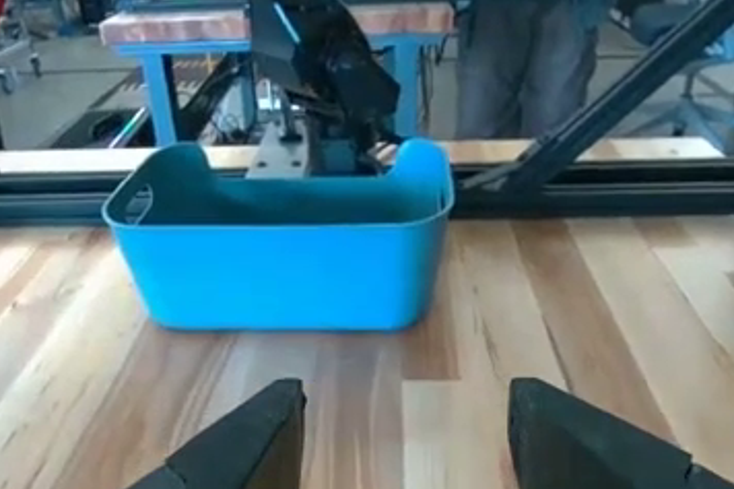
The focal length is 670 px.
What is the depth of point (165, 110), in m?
1.594
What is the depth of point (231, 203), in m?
0.498
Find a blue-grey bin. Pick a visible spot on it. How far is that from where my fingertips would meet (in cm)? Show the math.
Where the fingertips would meet: at (417, 411), depth: about 11.0 cm
Blue-grey bin: at (279, 250), depth: about 36.7 cm
Forward = object depth - fingertip depth = 36.7 - 11.0 = 25.7 cm
Right of the fingertips: about -5.2 cm
Down from the fingertips: about -4.3 cm
Distance = sqrt(forward^2 + right^2 + down^2) = sqrt(25.7^2 + (-5.2)^2 + (-4.3)^2) = 26.6 cm
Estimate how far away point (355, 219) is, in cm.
48.0
